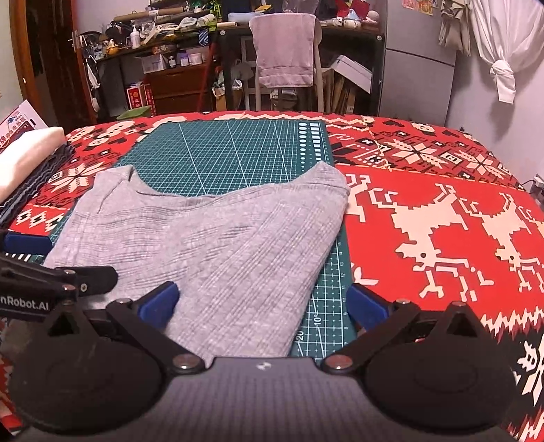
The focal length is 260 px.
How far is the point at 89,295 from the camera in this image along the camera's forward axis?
0.436ft

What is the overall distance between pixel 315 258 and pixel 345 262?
0.100 ft

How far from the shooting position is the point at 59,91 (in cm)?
173.6

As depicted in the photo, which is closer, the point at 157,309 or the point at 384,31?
the point at 157,309

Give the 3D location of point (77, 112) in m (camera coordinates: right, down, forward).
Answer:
(-1.891, -1.070, 1.826)

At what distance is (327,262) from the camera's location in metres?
0.18

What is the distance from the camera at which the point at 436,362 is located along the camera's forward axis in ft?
0.14

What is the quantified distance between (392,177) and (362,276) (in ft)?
0.52

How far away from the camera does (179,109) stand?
173.1 cm

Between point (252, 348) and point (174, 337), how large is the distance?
0.04m

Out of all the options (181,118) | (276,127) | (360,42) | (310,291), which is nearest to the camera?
(310,291)

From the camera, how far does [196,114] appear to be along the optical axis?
47.9 cm

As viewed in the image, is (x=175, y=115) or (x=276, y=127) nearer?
(x=276, y=127)

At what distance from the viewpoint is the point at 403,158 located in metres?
0.31

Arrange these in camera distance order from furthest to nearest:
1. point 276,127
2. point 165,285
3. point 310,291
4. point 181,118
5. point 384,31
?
point 384,31 → point 181,118 → point 276,127 → point 310,291 → point 165,285

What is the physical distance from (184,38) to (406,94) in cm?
153.8

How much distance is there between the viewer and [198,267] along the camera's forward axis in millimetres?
153

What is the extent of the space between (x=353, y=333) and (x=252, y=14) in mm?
1673

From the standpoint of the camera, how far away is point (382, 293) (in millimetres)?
161

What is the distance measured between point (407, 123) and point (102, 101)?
234.8cm

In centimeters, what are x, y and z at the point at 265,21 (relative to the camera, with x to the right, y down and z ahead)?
(-1.9, -90.9, 92.5)

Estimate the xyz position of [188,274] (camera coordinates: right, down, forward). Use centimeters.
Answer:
(-5.1, 3.2, 15.0)

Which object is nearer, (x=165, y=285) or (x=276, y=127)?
(x=165, y=285)
